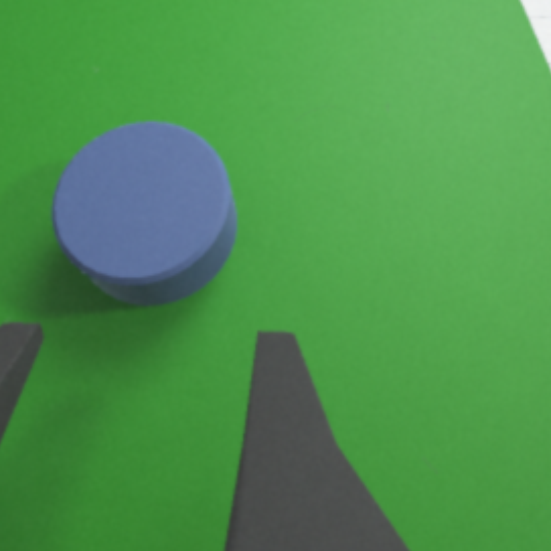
### Give me the range from the camera to point (179, 120). [m]
0.178 m.

### Determine whether the cylinder at (146, 213) is located at a distance greater than 0.074 m from the camera. Reply YES or NO.
YES.

### please estimate depth for point (347, 254)
[m]
0.165 m.

### Let me know the depth of point (381, 181). [m]
0.170 m.

